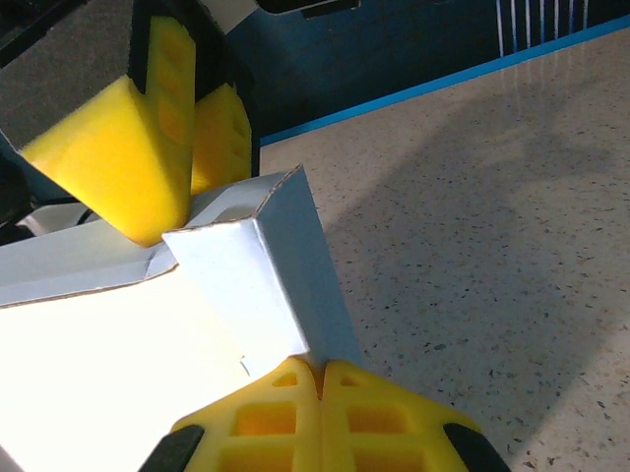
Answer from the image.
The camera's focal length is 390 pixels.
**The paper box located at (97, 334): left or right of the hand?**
left

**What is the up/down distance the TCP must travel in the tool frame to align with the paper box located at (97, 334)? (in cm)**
0.3 up

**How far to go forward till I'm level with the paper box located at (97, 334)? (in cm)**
1.4

